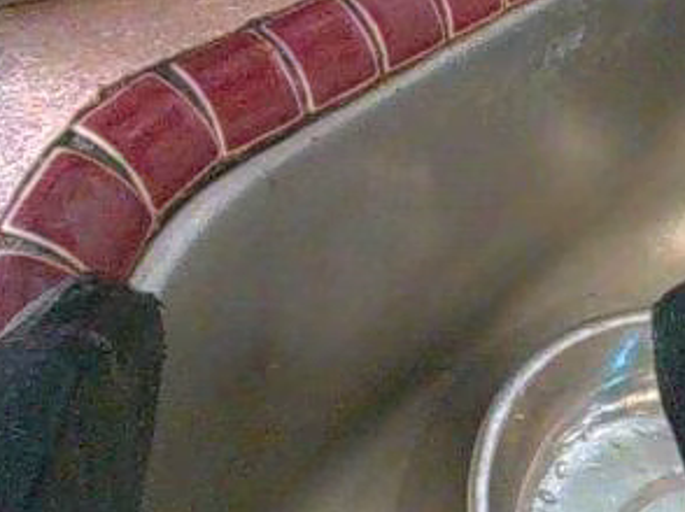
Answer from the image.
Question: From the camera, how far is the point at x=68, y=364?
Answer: 7.7 cm

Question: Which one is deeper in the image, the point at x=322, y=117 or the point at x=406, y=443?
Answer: The point at x=406, y=443

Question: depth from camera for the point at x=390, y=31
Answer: 17.5 cm

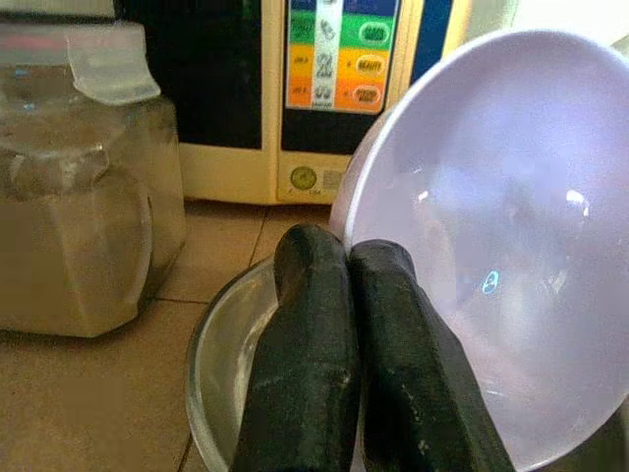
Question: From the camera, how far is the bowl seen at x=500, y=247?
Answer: 17.6 cm

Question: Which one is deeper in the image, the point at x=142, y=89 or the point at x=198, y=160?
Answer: The point at x=198, y=160

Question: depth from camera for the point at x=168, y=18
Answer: 24.3 cm

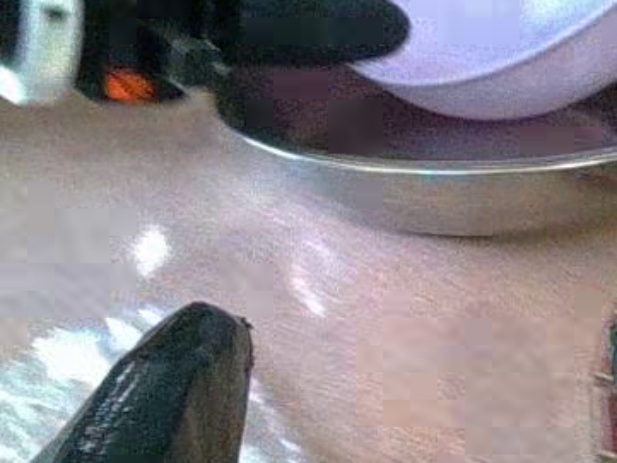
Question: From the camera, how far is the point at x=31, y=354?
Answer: 18.6 cm

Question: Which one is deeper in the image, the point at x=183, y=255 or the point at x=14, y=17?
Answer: The point at x=183, y=255

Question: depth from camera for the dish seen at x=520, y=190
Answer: 16.0 cm

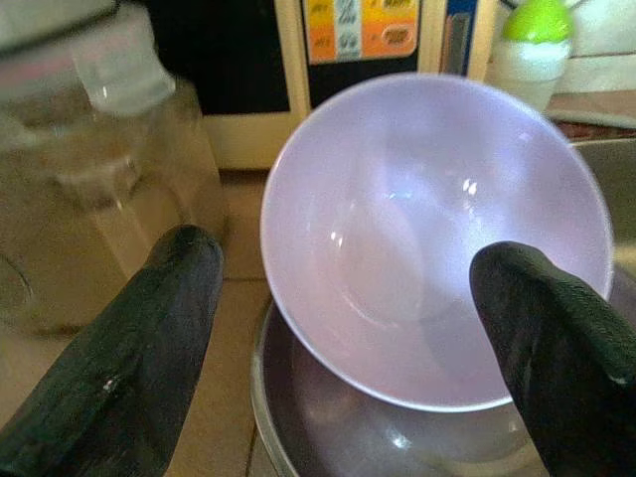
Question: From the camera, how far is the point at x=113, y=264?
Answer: 18.2 cm

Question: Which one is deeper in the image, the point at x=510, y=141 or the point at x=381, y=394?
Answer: The point at x=510, y=141

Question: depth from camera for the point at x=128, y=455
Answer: 5.8 cm

